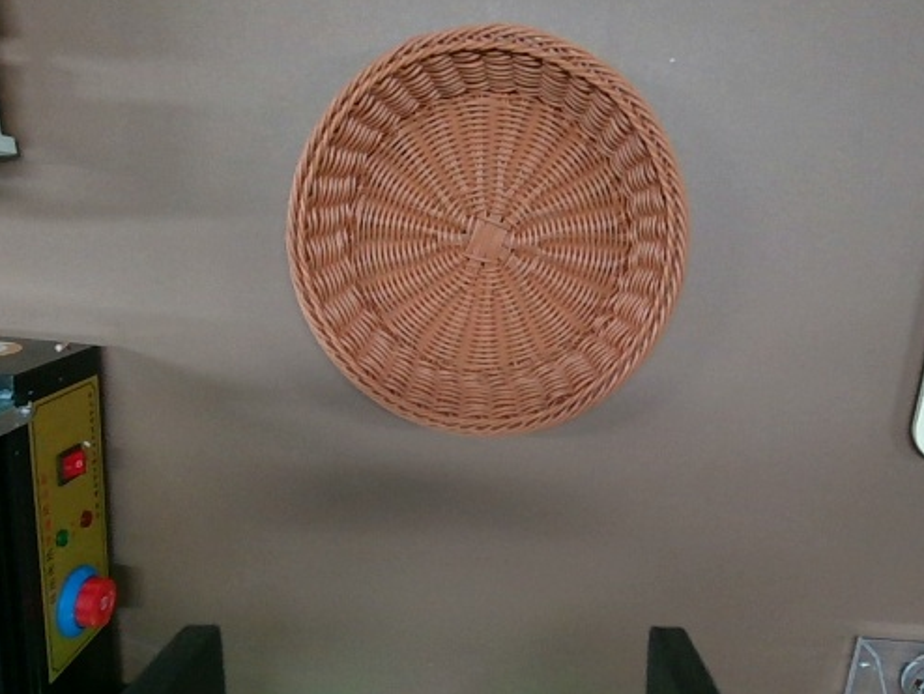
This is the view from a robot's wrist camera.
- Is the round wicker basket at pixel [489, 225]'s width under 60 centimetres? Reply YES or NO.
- YES
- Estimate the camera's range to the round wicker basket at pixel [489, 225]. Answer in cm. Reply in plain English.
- Approximately 56.9 centimetres.
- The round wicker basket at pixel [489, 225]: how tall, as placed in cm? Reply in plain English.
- It stands 5.9 centimetres high.
